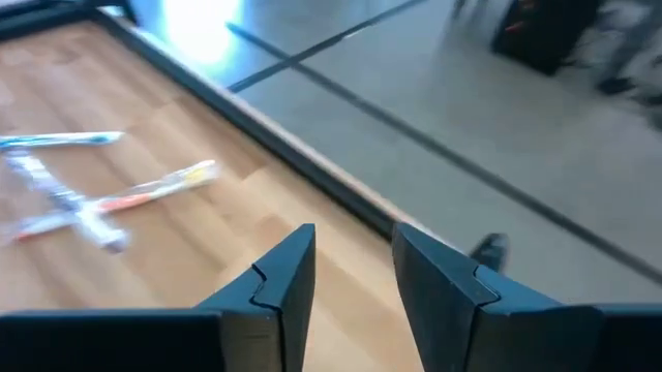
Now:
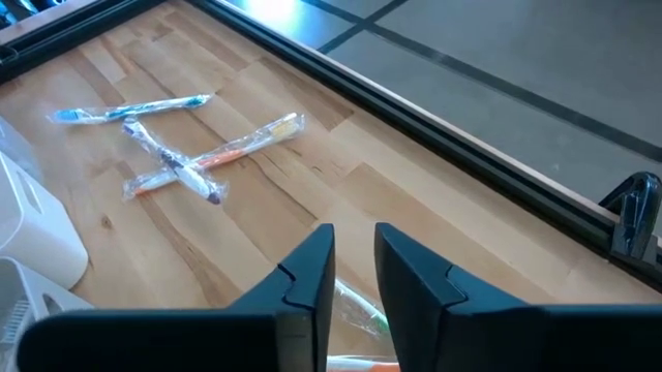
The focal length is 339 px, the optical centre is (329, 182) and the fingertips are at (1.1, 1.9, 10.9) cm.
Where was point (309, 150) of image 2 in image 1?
[221, 198]
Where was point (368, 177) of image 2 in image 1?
[278, 228]
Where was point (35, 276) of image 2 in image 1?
out of view
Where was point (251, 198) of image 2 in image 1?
[157, 247]
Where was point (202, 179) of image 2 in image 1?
[102, 224]
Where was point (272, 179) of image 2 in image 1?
[180, 226]
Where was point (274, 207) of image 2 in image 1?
[180, 256]
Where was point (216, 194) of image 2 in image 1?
[117, 242]
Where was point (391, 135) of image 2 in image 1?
[301, 189]
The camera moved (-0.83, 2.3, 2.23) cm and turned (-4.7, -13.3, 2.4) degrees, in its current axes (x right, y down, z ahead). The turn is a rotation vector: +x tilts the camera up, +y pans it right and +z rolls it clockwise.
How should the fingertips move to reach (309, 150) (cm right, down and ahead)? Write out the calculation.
Match in image 1: (221, 198)
Lens distortion: small
With the camera's turn undone = (221, 198) rotated by (4.7, 13.3, -2.4) degrees = (303, 173)
Shift in y = 173 - 150 = 23 px
Pixels from centre = 173 - 182 = -9 px
Depth = (focal length * move down - pixels from centre * move ahead) / shift = (339 * 2.3 - (-9) * 2.23) / 23 = (779.7 - (-20.07)) / 23 = 799.77 / 23 = 34.8 cm
Right of the camera = (x - centre x) * depth / focal length = (309 - 329) * 34.8 / 339 = -2.1 cm
Down from the camera = (y - centre y) * depth / focal length = (150 - 182) * 34.8 / 339 = -3.3 cm
From the fingertips = (right, down, depth) - fingertips = (-2.1, -3.3, 34.8) - (1.1, 1.9, 10.9) = (-3.2, -5.2, 23.9) cm
Is that point where the fingertips would close? no
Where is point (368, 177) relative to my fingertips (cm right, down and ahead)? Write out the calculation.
Match in image 1: (278, 228)
Lens distortion: small
With the camera's turn undone = (278, 228) rotated by (4.7, 13.3, -2.4) degrees = (359, 200)
Shift in y = 200 - 177 = 23 px
Pixels from centre = 200 - 182 = 18 px
Depth = (focal length * move down - pixels from centre * move ahead) / shift = (339 * 2.3 - 18 * 2.23) / 23 = (779.7 - 40.14) / 23 = 739.56 / 23 = 32.2 cm
Right of the camera = (x - centre x) * depth / focal length = (368 - 329) * 32.2 / 339 = 3.7 cm
Down from the camera = (y - centre y) * depth / focal length = (177 - 182) * 32.2 / 339 = -0.5 cm
From the fingertips = (right, down, depth) - fingertips = (3.7, -0.5, 32.2) - (1.1, 1.9, 10.9) = (2.6, -2.4, 21.3) cm
Is that point where the fingertips would close? no
